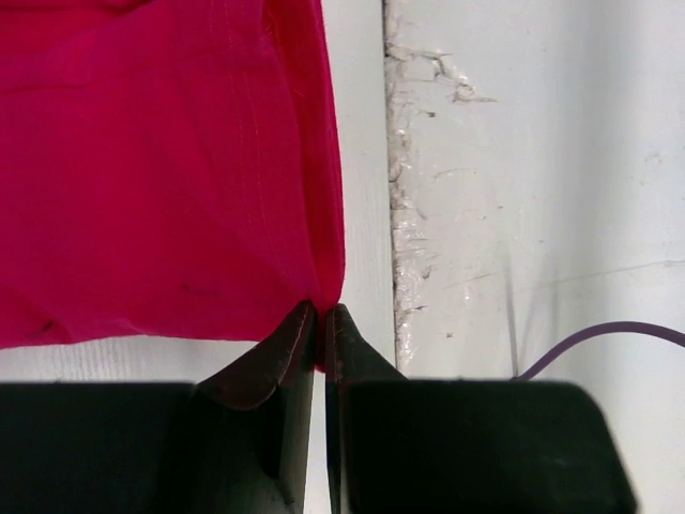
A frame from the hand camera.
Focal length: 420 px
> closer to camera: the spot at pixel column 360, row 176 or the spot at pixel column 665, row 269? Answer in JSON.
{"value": "spot at pixel column 360, row 176"}
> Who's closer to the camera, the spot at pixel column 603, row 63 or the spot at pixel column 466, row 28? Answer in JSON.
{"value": "spot at pixel column 466, row 28"}
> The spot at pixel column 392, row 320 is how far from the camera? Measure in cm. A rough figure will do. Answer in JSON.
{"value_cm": 29}
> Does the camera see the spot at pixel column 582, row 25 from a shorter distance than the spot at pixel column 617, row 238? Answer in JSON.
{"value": true}
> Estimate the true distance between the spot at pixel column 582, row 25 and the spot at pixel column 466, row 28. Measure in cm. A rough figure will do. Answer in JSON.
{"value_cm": 12}
